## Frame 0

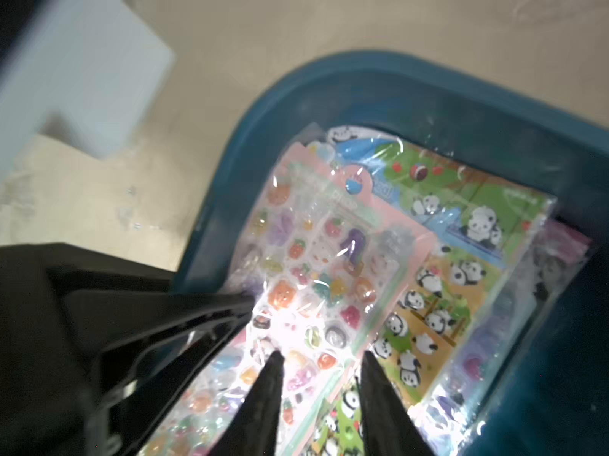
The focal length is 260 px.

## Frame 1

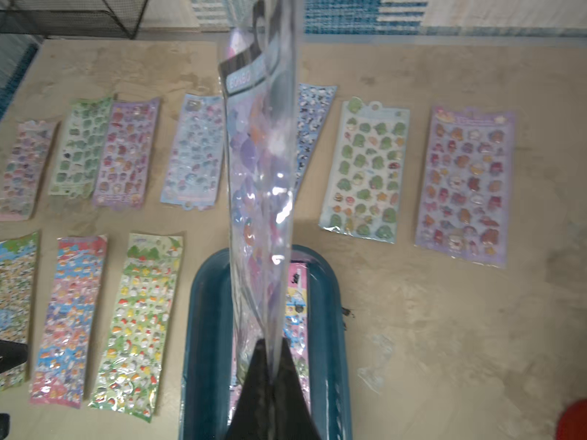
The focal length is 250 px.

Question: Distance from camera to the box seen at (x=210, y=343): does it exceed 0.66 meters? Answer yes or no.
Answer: no

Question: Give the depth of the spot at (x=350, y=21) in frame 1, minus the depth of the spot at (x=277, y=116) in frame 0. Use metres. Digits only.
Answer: 0.343

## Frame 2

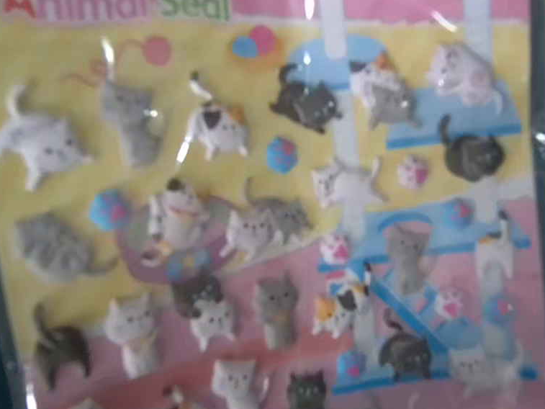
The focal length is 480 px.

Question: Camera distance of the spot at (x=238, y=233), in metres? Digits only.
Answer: 0.093

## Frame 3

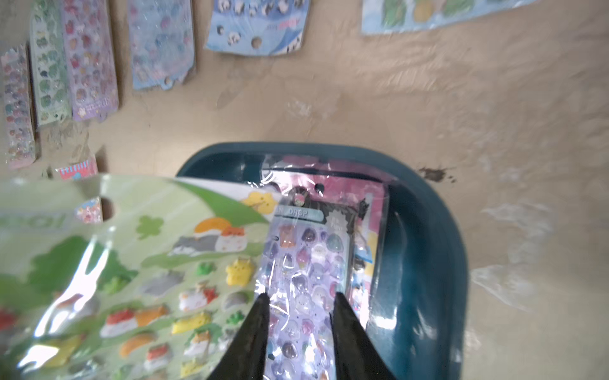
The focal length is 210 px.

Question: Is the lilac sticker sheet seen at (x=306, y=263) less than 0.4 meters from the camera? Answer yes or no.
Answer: yes

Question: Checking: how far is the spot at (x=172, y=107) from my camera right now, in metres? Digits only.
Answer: 0.234

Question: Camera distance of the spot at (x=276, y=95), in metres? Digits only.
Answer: 0.186

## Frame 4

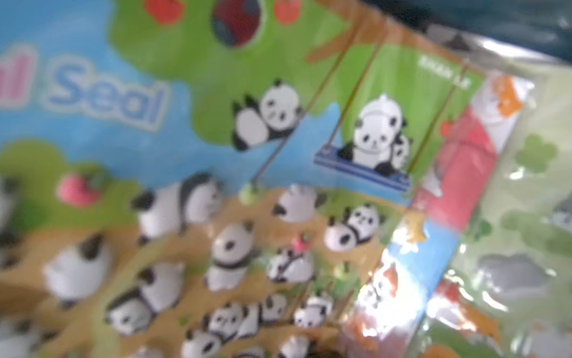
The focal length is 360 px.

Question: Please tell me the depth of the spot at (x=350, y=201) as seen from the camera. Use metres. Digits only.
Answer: 0.083

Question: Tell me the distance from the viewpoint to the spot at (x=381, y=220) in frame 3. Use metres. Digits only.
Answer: 0.150

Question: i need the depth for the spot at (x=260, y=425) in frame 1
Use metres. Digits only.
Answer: 0.061

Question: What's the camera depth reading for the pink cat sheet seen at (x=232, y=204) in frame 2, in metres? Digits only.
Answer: 0.092

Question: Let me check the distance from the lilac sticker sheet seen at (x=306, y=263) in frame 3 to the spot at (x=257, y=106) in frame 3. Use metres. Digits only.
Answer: 0.134

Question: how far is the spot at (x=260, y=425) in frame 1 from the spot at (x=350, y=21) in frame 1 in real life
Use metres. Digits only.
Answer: 0.543

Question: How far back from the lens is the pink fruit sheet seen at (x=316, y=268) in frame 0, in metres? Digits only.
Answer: 0.128

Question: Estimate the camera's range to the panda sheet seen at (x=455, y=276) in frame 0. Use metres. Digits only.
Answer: 0.111

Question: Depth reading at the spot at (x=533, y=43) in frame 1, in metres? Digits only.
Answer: 0.406

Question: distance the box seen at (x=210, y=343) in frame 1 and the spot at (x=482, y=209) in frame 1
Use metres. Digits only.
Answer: 0.377

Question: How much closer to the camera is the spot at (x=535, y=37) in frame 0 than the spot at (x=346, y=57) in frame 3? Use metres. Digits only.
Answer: 0.049

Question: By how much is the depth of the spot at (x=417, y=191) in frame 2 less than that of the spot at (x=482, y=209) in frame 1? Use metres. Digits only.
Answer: 0.246

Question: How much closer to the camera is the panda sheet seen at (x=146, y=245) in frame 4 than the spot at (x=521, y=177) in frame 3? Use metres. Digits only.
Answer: 0.058

